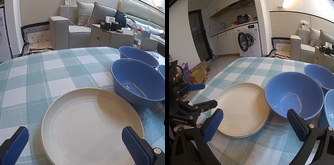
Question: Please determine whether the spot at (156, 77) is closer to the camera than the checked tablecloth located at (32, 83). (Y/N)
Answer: Y

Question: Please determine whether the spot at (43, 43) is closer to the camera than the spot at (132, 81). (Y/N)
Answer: N

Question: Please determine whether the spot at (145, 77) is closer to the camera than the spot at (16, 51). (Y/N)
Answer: Y

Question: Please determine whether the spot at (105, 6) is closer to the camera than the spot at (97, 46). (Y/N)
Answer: N

